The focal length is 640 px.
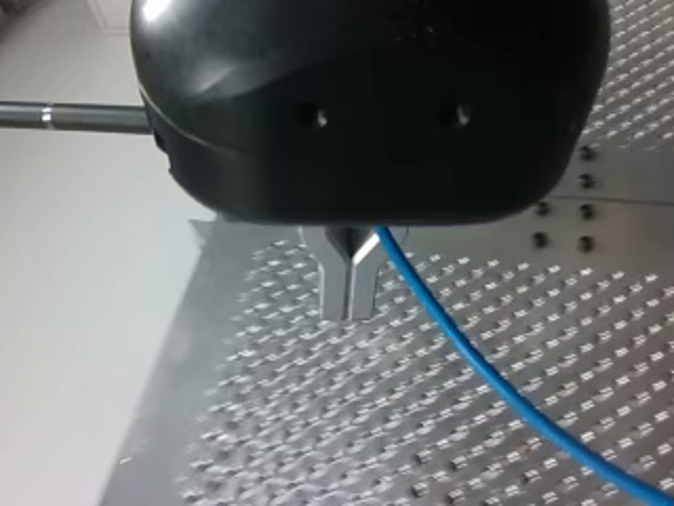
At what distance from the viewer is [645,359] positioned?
1.321ft

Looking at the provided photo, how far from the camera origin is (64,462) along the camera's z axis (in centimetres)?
104.6

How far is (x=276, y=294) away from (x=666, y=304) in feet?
0.851

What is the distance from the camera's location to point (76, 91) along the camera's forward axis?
1845 millimetres

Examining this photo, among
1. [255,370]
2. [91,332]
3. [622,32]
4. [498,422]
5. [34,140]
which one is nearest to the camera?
[498,422]

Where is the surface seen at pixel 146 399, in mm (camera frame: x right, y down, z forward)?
(-131, 100, 430)

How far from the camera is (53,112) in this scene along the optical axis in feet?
2.281

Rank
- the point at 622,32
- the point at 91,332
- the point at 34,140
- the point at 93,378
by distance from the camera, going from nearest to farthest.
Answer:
the point at 622,32
the point at 93,378
the point at 91,332
the point at 34,140

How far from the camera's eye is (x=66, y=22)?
2086 millimetres

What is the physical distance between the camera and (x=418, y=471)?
377mm

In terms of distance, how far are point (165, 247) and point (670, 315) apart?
114.5cm

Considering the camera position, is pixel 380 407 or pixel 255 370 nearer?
pixel 380 407

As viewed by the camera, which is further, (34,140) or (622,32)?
(34,140)

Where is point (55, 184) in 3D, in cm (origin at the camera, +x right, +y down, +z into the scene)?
(-70.1, -17.1, 157.0)

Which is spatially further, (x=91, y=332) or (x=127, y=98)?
(x=127, y=98)

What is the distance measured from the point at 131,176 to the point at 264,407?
126.0cm

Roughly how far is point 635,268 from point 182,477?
0.328 m

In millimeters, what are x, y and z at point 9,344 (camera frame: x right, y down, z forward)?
(-658, 184, 1251)

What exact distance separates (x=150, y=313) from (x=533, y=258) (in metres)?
0.987

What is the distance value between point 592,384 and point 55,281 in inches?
48.54

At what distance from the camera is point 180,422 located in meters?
0.417

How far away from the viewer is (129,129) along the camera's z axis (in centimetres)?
68.1

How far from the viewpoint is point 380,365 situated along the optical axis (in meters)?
0.423
